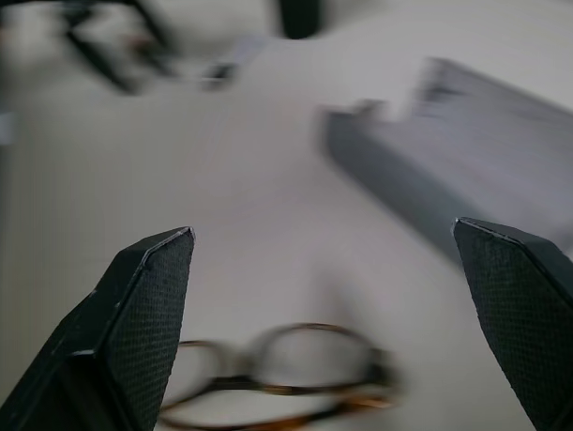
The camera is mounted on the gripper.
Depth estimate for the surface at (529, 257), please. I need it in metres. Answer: 0.070 metres
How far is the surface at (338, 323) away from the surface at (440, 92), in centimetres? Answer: 21.6 centimetres
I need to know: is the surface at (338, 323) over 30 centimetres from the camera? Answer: no
